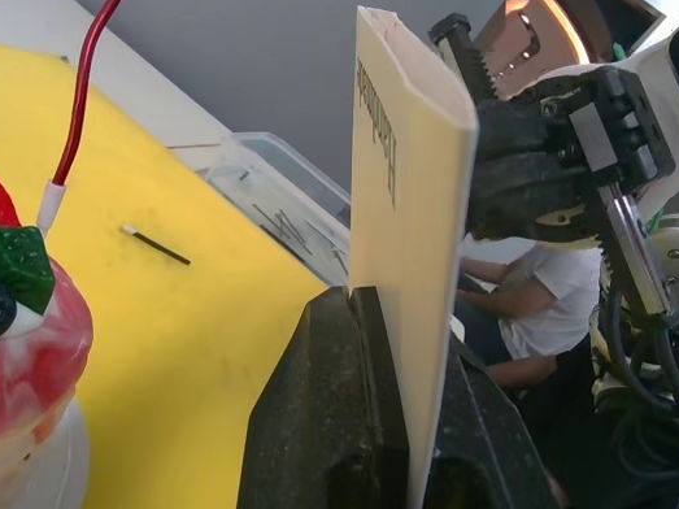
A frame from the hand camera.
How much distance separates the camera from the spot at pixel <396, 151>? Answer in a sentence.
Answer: From where the picture was taken, the spot at pixel <396, 151> is about 0.07 meters away.
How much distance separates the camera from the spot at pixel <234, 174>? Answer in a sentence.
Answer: From where the picture was taken, the spot at pixel <234, 174> is about 0.48 meters away.
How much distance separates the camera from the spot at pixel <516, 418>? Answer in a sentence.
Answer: From where the picture was taken, the spot at pixel <516, 418> is about 0.06 meters away.
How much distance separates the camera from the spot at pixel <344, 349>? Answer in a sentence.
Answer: From where the picture was taken, the spot at pixel <344, 349> is about 0.07 meters away.
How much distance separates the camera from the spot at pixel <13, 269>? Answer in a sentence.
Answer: From where the picture was taken, the spot at pixel <13, 269> is about 0.12 meters away.
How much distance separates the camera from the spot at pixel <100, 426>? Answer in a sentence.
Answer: From where the picture was taken, the spot at pixel <100, 426> is about 0.20 meters away.
